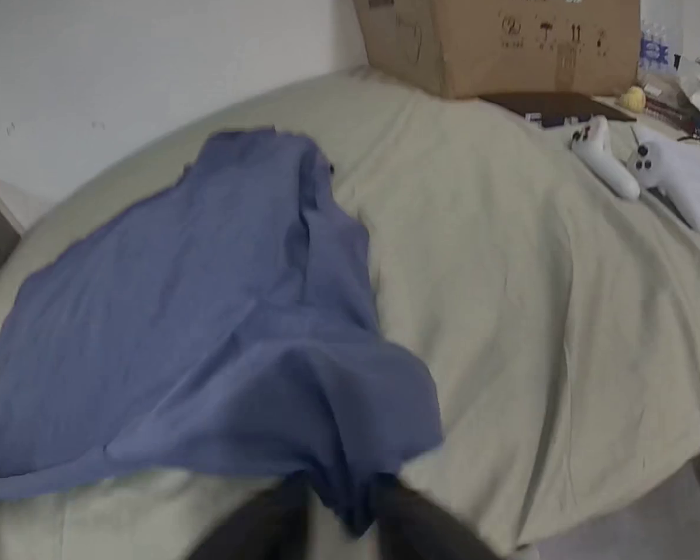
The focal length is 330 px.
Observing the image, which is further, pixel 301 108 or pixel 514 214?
pixel 301 108

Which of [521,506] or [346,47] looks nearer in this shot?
[521,506]

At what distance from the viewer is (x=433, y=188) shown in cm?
35.9

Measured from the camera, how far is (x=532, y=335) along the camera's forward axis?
0.692ft

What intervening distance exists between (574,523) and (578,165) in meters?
0.407

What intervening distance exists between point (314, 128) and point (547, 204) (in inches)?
16.75

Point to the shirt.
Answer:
(201, 313)

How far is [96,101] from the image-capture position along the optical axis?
2.650 feet

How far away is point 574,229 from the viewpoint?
0.277 metres

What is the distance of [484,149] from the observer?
41.2 centimetres

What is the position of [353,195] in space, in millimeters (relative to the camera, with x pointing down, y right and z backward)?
(-96, 4, -375)

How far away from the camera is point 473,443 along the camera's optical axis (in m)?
0.168

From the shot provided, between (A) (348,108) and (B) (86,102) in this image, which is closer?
(A) (348,108)

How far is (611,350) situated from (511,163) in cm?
27.0

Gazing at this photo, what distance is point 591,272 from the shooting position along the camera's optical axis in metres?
0.238

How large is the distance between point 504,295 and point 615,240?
14.9 cm

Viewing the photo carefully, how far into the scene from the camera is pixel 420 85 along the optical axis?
0.673m

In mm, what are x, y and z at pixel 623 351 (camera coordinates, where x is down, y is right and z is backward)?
(41, 196, -183)
